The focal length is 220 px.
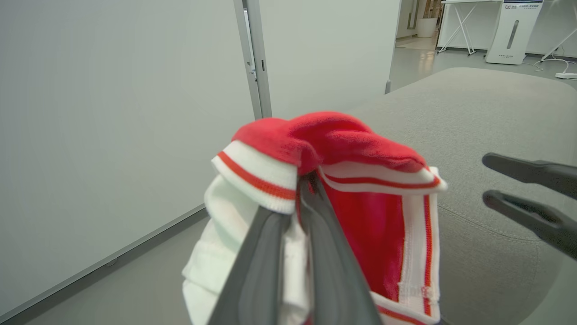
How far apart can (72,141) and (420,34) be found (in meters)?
5.16

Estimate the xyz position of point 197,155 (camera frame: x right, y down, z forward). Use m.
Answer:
(-0.290, 0.000, 0.706)

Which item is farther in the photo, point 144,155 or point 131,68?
point 144,155

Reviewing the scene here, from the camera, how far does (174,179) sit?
682 millimetres

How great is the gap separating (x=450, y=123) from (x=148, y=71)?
0.75m

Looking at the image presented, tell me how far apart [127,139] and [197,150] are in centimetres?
19.0

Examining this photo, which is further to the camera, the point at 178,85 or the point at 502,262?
the point at 178,85

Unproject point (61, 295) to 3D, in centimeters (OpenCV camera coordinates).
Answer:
(-66.1, 41.0, 59.3)

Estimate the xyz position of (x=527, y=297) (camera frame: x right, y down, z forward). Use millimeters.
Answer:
(362, 215, 305)

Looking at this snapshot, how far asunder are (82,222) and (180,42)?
0.53 metres

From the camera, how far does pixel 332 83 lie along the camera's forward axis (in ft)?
3.38

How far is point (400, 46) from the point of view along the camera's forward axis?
3.66m

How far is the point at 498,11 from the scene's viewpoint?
2284 mm

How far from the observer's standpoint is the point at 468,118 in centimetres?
54.0

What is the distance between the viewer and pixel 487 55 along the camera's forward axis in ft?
8.21

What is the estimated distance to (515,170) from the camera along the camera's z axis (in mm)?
139

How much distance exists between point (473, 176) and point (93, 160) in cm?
81.6

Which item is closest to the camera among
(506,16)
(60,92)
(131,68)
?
(60,92)

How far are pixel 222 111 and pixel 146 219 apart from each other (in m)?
0.41

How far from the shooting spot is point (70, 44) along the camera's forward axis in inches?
16.81

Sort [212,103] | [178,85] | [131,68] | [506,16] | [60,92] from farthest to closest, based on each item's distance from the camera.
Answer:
[506,16], [212,103], [178,85], [131,68], [60,92]

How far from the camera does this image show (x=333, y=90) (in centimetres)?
105.0
